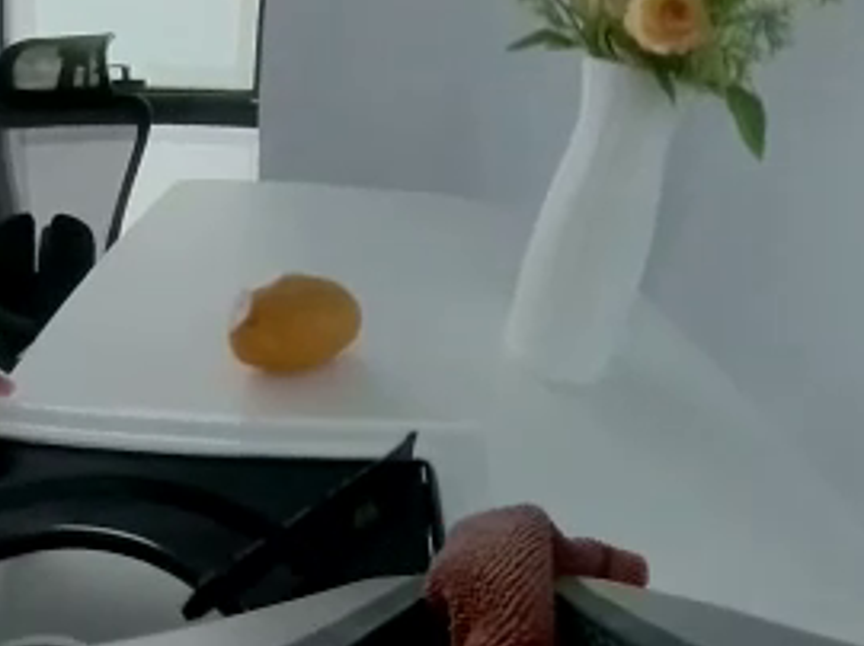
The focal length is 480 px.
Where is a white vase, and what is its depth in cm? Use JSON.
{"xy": [593, 241], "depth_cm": 33.5}
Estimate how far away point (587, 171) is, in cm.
32.2
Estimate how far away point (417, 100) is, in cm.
109.7
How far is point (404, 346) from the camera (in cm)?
39.0
